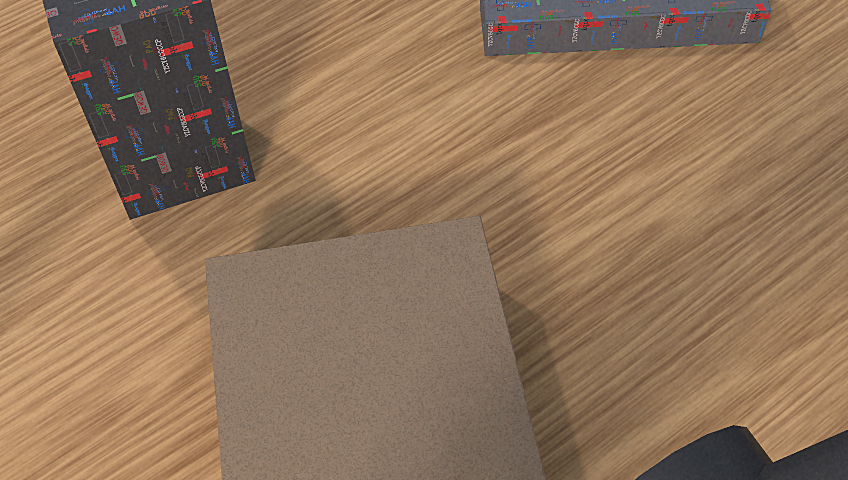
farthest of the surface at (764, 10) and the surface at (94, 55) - The surface at (764, 10).
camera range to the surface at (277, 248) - 24.5in.
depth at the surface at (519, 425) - 22.1in.
